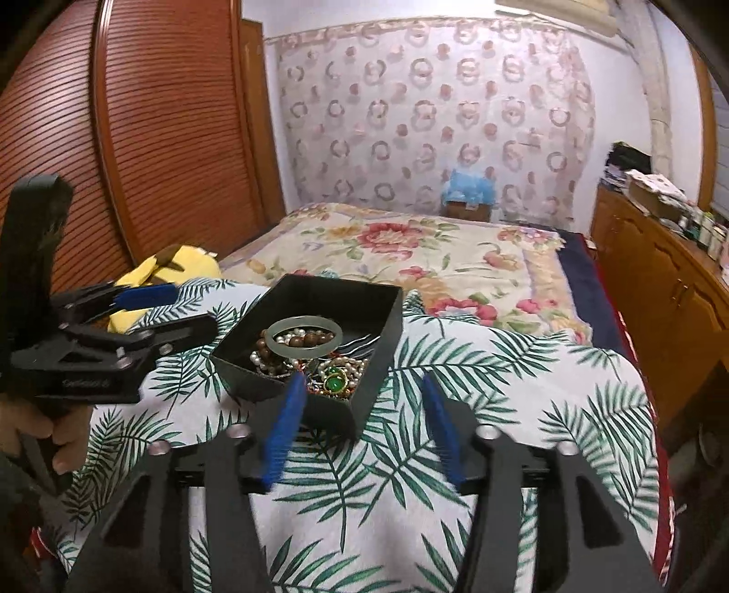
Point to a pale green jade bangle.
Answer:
(277, 339)

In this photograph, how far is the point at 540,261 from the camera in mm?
924

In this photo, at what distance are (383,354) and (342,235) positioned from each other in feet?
3.375

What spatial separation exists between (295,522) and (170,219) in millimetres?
1042

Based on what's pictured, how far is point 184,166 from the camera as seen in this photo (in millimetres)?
805

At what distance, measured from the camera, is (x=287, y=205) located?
7.297 feet

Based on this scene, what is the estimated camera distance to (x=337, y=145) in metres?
1.859

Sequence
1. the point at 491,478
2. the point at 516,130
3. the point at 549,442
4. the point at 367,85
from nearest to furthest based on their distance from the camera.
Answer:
the point at 491,478 < the point at 549,442 < the point at 516,130 < the point at 367,85

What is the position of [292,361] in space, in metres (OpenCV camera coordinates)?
(-0.061, 0.046, 0.235)

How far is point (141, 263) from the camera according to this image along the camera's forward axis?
0.719 meters

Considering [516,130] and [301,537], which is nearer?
[301,537]

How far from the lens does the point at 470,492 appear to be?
6.0cm

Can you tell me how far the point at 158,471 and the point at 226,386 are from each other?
8.38 inches

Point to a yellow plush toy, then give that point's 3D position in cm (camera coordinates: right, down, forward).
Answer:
(163,268), at (-53.6, -10.5, 61.2)

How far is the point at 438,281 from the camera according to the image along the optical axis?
33.31 inches

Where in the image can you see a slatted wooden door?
[136,137]

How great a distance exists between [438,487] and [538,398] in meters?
0.117

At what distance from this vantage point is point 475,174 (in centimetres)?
169.5

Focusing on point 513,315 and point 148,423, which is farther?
point 513,315

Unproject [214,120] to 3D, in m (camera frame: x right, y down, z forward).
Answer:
(-0.621, -0.783, 0.857)

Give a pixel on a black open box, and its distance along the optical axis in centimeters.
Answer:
(377,360), 20.4 centimeters
